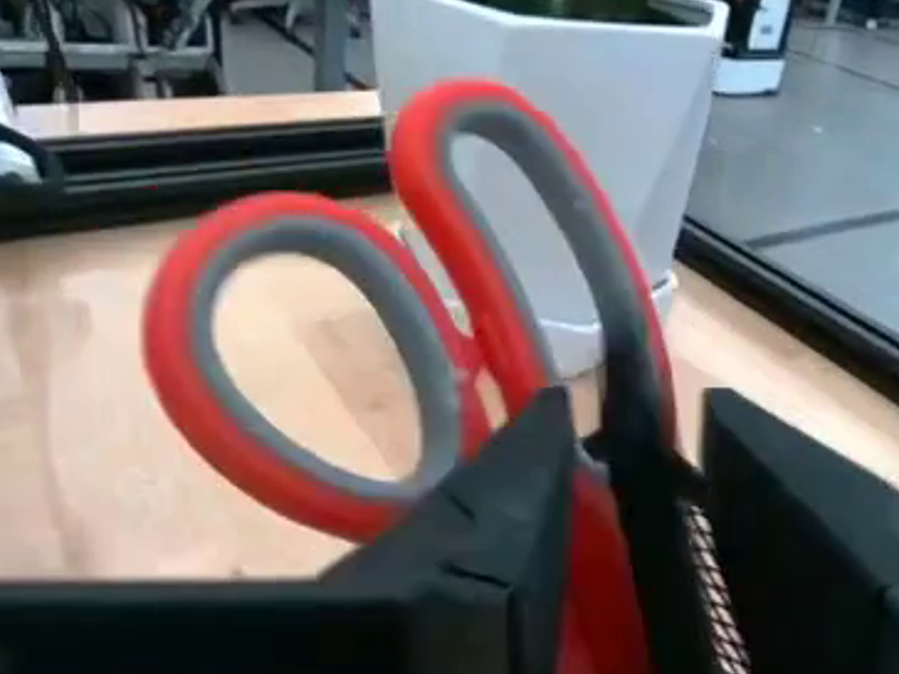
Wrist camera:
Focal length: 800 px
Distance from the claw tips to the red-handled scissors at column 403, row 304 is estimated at 3.5 cm.
